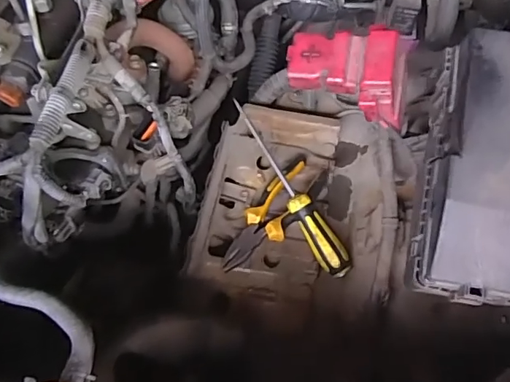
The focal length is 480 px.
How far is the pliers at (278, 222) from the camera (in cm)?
59.2
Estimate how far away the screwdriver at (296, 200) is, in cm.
58.7
